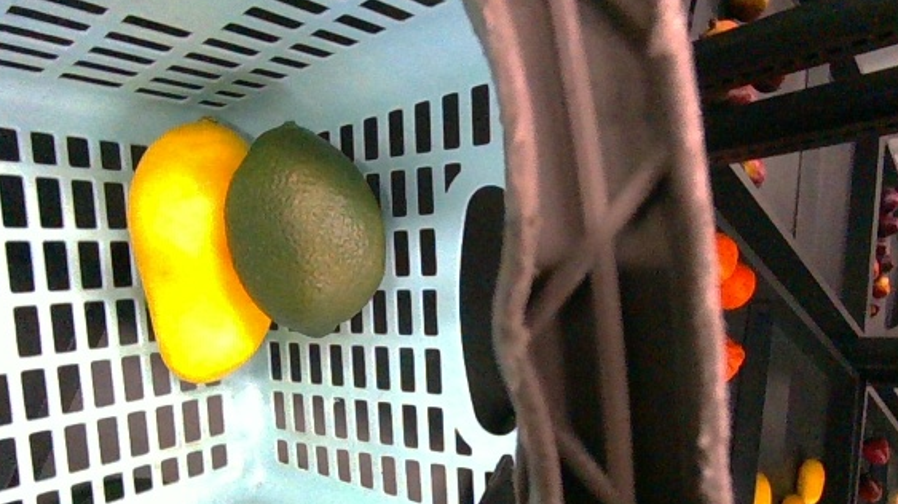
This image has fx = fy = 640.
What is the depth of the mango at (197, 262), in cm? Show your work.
Actual size ≈ 10.9 cm
Edges: (180, 126), (213, 382)
Apparent size = √((213 - 180)² + (382 - 126)²) = 258 px
Distance = focal length × actual size / apparent size = 640 × 10.9 / 258 = 27.0 cm
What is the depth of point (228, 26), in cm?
21.7
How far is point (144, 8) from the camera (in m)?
0.20
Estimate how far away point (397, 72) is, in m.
0.25
